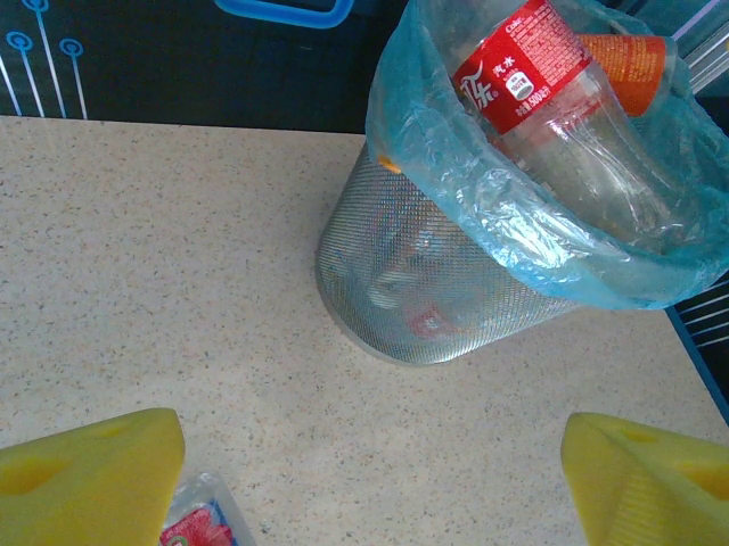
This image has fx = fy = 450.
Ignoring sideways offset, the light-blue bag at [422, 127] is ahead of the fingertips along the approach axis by 15 centimeters.
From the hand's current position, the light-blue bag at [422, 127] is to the right.
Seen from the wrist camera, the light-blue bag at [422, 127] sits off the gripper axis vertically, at 4 centimeters up.
